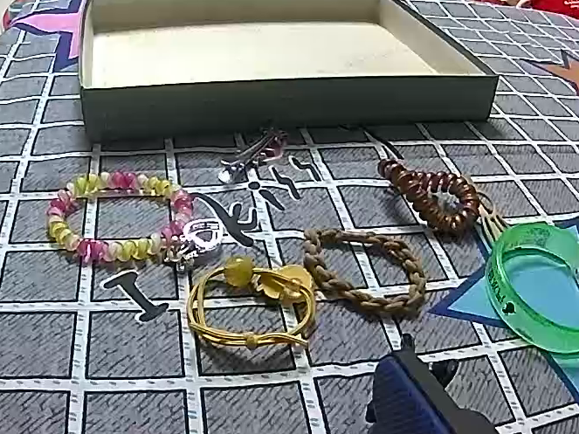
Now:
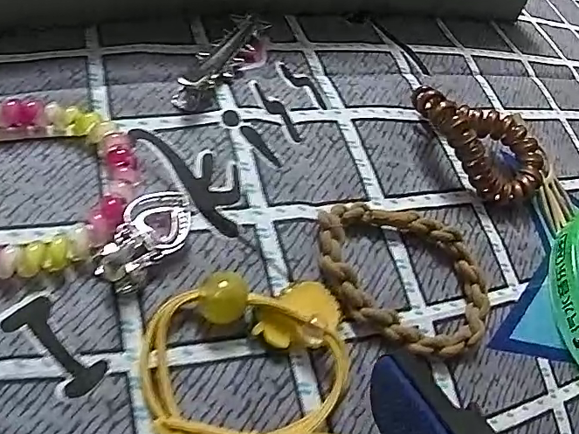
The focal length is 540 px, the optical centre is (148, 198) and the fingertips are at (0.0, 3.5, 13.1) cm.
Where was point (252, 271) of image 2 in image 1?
[260, 262]
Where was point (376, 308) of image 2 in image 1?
[339, 280]
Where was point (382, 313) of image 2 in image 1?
[342, 283]
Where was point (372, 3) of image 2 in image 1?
[366, 116]
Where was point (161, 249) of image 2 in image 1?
[204, 248]
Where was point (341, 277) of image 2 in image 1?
[315, 262]
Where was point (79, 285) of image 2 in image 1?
[154, 267]
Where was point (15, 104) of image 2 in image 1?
[120, 175]
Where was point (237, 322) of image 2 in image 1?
[247, 285]
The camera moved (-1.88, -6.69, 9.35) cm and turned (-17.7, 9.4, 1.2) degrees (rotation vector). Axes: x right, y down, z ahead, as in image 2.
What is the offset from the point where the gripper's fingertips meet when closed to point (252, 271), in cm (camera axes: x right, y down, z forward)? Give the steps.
Match in image 1: (260, 262)
Lens distortion: small
With the camera's turn undone = (260, 262) rotated by (17.7, -9.4, -1.2) degrees = (169, 92)
Shift in y = 92 − 271 = -179 px
Pixels from centre = 92 − 198 = -106 px
Depth = (focal length × move down − pixels from centre × move ahead) / shift = (540 × (-6.69) − (-106) × 9.35) / (-179) = (-3612.6 − (-991.1)) / (-179) = -2621.5 / (-179) = 14.6 cm
Right of the camera = (x − centre x) × depth / focal length = (252 − 148) × 14.6 / 540 = 2.8 cm
Down from the camera = (y − centre y) × depth / focal length = (271 − 198) × 14.6 / 540 = 2.0 cm
Offset = (right, down, depth) − fingertips = (2.8, 2.0, 14.6) − (0.0, 3.5, 13.1) = (2.8, -1.5, 1.5) cm
If I closed now, would that point be between the fingertips? no
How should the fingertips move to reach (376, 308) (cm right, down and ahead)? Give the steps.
Match in image 1: (339, 280)
Lens distortion: significant, but it mostly cancels in the depth
With the camera's turn undone = (339, 280) rotated by (17.7, -9.4, -1.2) degrees = (244, 109)
Shift in y = 109 − 308 = -199 px
Pixels from centre = 109 − 198 = -89 px
Depth = (focal length × move down − pixels from centre × move ahead) / shift = (540 × (-6.69) − (-89) × 9.35) / (-199) = (-3612.6 − (-832.15)) / (-199) = -2780.45 / (-199) = 14.0 cm
Right of the camera ≈ 6.4 cm
Down from the camera ≈ 3.1 cm
Offset = (right, down, depth) − fingertips = (6.4, 3.1, 14.0) − (0.0, 3.5, 13.1) = (6.4, -0.4, 0.9) cm
If I closed now, would that point be between the fingertips? no
